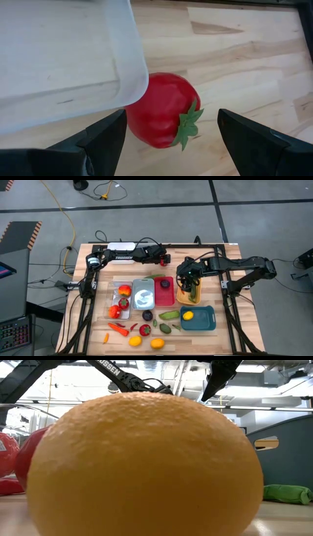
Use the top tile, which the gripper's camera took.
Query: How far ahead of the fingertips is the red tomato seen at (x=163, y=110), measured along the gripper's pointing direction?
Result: 0.9 cm
